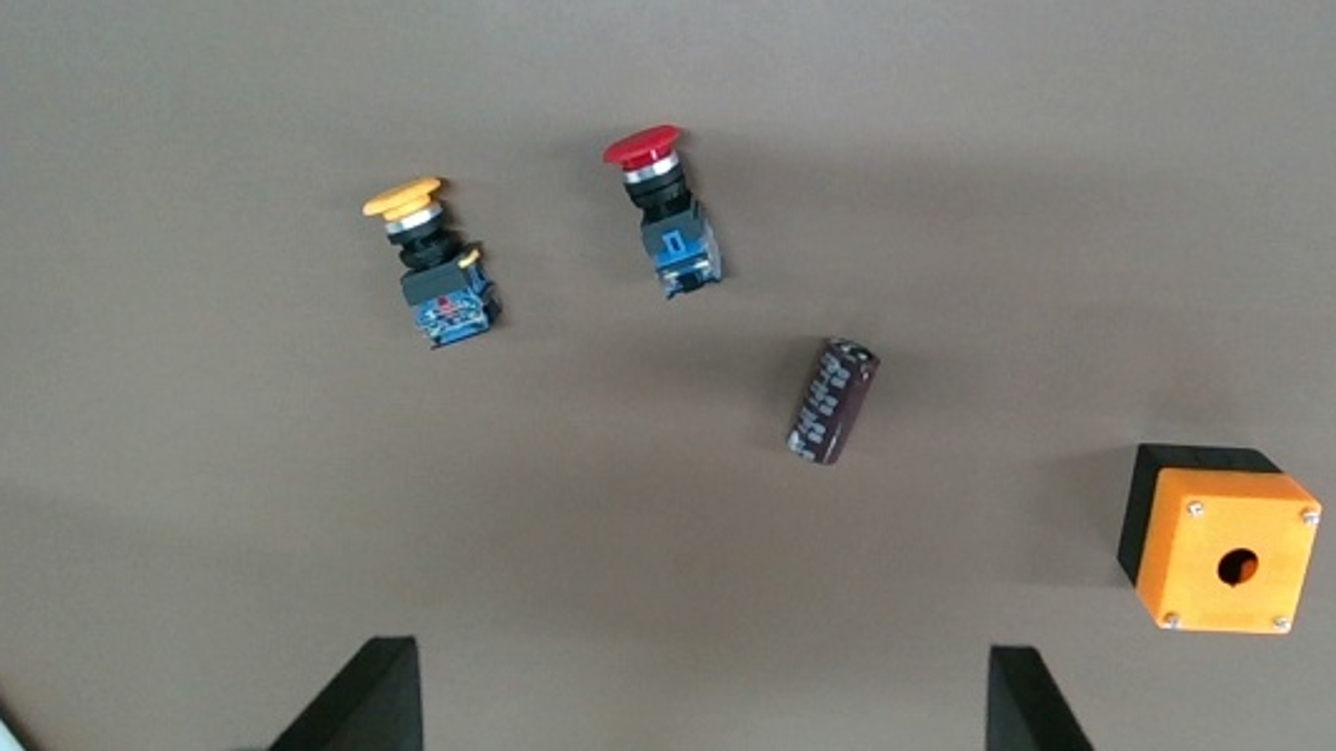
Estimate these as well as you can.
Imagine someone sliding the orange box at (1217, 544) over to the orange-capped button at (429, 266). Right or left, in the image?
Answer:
Left
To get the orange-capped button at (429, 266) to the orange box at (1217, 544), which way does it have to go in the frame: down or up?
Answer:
Down
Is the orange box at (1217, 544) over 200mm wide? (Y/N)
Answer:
N
